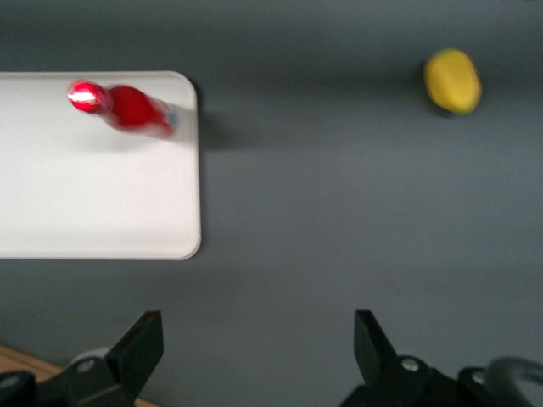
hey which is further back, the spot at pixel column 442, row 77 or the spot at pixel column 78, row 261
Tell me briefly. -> The spot at pixel column 78, row 261, by depth.
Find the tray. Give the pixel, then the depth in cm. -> column 86, row 195, 48 cm
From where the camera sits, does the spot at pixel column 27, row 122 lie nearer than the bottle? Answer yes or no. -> no
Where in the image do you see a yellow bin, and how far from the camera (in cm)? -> I can't see the yellow bin here.
